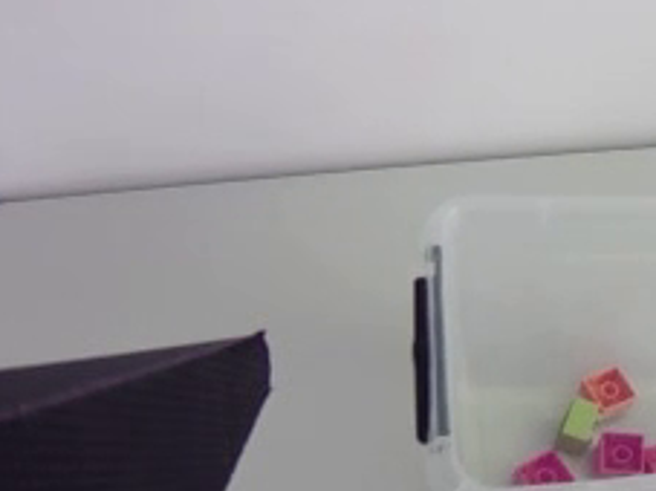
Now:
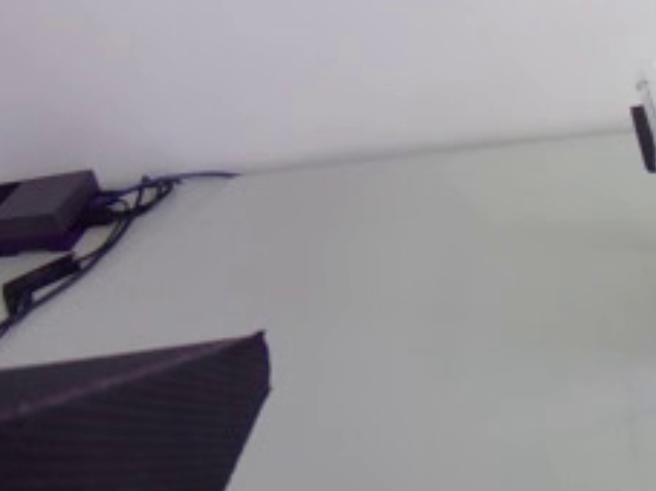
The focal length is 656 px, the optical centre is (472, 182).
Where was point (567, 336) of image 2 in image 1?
out of view
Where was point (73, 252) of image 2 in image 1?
out of view
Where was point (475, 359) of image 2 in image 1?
out of view
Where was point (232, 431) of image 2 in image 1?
on the gripper
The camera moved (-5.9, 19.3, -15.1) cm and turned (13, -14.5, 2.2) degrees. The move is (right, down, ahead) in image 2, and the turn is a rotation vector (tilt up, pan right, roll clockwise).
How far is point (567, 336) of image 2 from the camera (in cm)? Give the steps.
Match in image 1: out of view, so can't triangulate
Estimated depth ≈ 50.6 cm
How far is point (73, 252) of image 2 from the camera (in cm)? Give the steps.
Match in image 1: out of view, so can't triangulate
Estimated depth ≈ 68.2 cm
